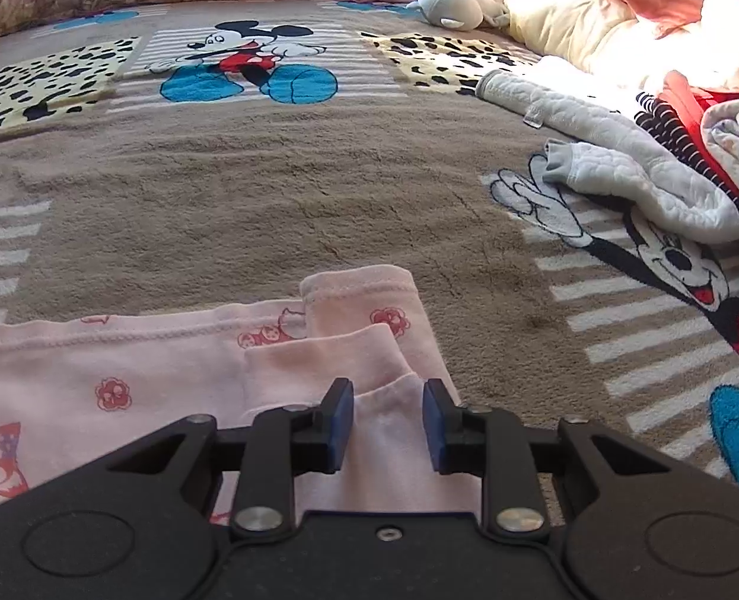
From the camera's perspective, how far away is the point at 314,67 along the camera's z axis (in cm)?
44.1

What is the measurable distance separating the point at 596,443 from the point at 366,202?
21.5cm

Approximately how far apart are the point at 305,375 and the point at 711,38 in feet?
2.074

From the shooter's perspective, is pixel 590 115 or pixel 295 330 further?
pixel 590 115

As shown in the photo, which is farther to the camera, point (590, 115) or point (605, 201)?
point (590, 115)

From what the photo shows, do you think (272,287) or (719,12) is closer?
(272,287)

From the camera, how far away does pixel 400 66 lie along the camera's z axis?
0.476 m

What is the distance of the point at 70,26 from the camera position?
0.587 metres

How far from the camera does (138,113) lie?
329 millimetres

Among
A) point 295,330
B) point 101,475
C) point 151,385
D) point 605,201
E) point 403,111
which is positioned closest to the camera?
point 101,475

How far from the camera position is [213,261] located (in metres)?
0.218

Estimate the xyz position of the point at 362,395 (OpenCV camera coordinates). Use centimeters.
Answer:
(-0.3, 3.6, 16.4)

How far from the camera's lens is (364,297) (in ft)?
0.675

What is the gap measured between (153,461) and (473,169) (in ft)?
0.984

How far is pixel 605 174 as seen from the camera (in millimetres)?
301

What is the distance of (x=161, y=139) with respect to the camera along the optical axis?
0.972 ft

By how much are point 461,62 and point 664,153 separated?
0.994 feet

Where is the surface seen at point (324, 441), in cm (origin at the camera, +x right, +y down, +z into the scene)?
(-1.0, 3.1, 9.3)

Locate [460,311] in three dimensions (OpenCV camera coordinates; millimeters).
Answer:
(46, 6, 221)

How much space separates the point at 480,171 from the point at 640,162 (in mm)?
183

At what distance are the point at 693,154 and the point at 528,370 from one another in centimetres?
35.2

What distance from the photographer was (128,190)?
0.248 meters

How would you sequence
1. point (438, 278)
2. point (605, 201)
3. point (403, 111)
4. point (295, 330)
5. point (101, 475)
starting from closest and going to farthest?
point (101, 475) < point (295, 330) < point (438, 278) < point (605, 201) < point (403, 111)
